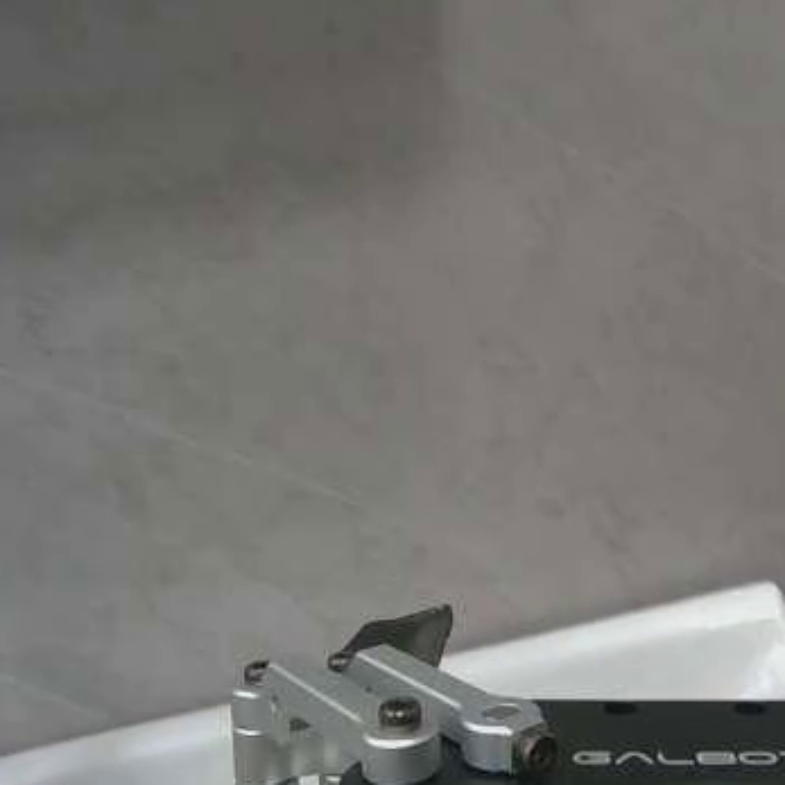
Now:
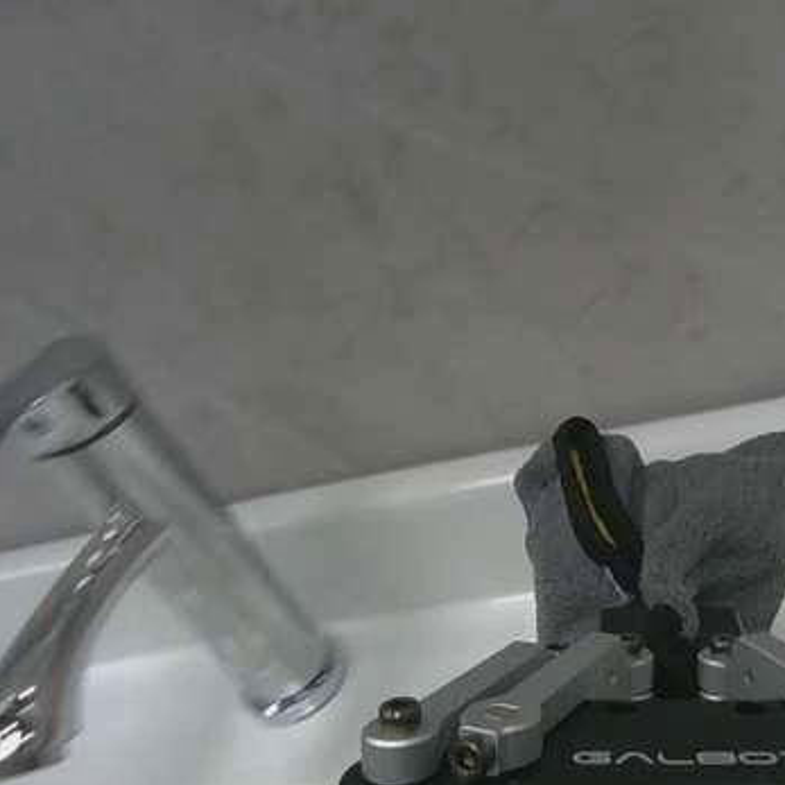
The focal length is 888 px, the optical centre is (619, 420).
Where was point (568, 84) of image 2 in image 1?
[310, 406]
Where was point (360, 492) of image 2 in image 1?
[115, 744]
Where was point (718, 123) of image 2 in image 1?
[431, 435]
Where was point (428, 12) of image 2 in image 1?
[194, 353]
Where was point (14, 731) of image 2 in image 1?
out of view
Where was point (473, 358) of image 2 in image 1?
[228, 619]
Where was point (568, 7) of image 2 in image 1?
[309, 353]
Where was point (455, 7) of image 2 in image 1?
[217, 350]
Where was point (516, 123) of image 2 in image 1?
[267, 434]
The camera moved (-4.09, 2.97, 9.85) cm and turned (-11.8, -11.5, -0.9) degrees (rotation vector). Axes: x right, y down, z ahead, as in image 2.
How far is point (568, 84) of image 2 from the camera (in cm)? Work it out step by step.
In image 1: (310, 406)
Lens distortion: small
Without the rotation = (310, 406) rotated by (11.8, 11.5, 0.9) degrees = (496, 221)
Disparity in y = 221 - 84 = 137 px
Pixels from centre = 221 - 420 = -199 px
Depth = (focal length * move down - pixels from centre * move ahead) / disparity = (888 * 2.97 - (-199) * 9.85) / 137 = (2637.36 - (-1960.15)) / 137 = 4597.51 / 137 = 33.6 cm
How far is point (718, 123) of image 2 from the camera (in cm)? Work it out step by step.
In image 1: (431, 435)
Lens distortion: small
Without the rotation = (431, 435) rotated by (11.8, 11.5, 0.9) degrees = (612, 250)
Disparity in y = 250 - 123 = 127 px
Pixels from centre = 250 - 420 = -170 px
Depth = (focal length * move down - pixels from centre * move ahead) / disparity = (888 * 2.97 - (-170) * 9.85) / 127 = (2637.36 - (-1674.5)) / 127 = 4311.86 / 127 = 34.0 cm
